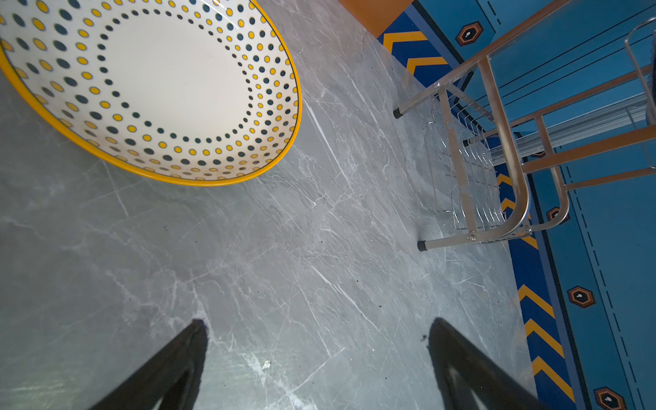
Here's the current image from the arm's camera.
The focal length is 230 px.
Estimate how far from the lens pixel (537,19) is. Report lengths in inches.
It's 10.6 in away.
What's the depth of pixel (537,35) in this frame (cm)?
About 45.6 cm.
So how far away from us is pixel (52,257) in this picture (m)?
About 0.140 m.
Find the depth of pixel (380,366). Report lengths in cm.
Looks like 27.5 cm.
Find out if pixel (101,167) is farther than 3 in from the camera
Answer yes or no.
yes
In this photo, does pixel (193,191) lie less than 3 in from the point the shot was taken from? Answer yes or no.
no
